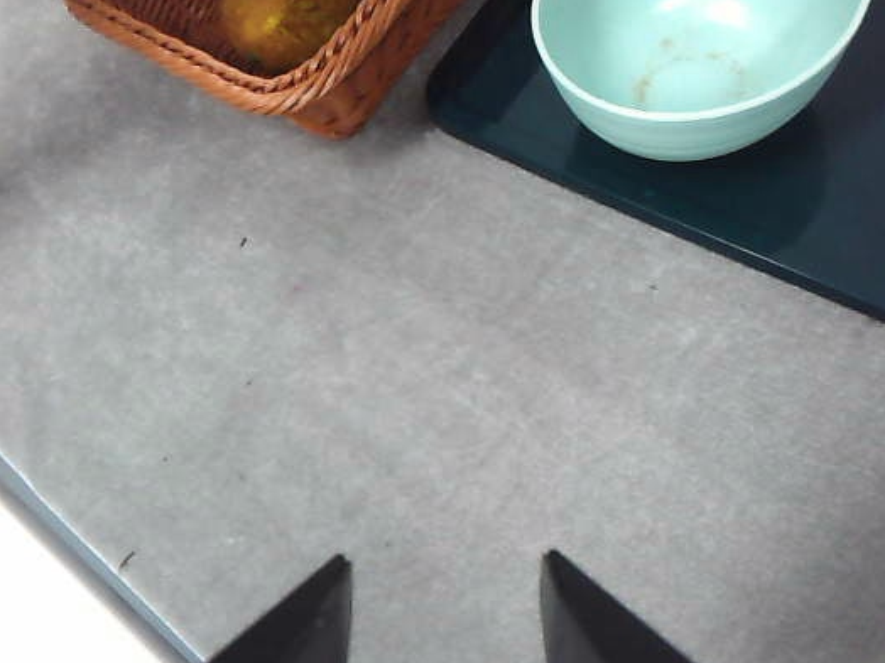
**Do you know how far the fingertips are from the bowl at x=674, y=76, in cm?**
Roughly 28.8 centimetres

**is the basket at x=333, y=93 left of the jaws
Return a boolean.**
True

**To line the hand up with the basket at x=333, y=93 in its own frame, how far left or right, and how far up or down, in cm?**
Left: 4.9 centimetres; up: 7.5 centimetres

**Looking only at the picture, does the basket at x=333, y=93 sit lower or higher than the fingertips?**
Higher

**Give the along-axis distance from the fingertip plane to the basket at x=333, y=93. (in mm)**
Roughly 261 millimetres

